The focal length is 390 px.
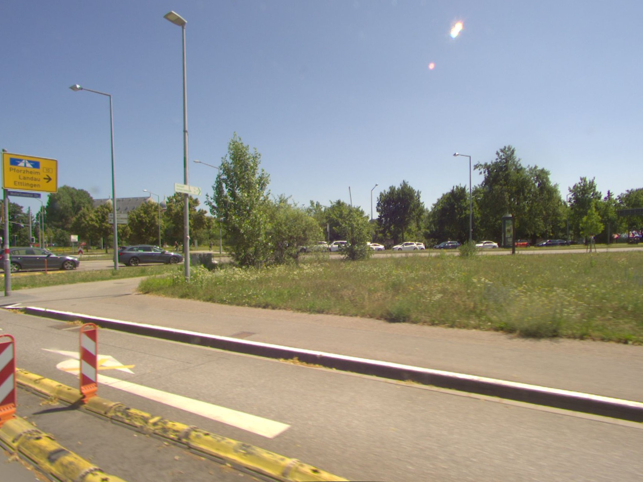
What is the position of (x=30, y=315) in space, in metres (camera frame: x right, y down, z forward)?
(-6.75, 1.67, 9.46)

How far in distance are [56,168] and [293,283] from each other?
9.45 m

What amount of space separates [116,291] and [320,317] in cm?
847

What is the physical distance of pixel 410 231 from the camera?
7271 centimetres

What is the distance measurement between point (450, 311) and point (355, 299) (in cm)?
248

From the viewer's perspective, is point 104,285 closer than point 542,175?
Yes

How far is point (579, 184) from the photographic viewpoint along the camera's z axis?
74.2 m

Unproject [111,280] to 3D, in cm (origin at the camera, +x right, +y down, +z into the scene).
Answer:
(-922, 167, 1780)

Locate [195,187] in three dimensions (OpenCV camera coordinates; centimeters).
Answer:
(-398, -163, 1271)

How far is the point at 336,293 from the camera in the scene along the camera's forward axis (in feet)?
30.2

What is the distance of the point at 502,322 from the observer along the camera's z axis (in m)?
6.18

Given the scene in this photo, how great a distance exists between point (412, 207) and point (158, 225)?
4376cm

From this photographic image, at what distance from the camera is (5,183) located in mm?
12663

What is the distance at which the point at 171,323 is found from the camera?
7476 mm

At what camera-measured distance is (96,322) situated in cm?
823

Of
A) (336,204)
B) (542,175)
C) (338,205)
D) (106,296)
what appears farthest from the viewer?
(336,204)

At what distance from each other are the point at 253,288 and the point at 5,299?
791 centimetres

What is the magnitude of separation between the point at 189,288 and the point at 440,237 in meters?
69.6

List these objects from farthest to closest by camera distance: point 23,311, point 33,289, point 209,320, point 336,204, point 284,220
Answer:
point 336,204
point 284,220
point 33,289
point 23,311
point 209,320

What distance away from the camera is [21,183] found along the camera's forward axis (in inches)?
520

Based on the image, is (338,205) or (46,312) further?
(338,205)

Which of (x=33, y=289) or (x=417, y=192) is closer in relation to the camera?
(x=33, y=289)

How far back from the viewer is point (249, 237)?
60.4ft
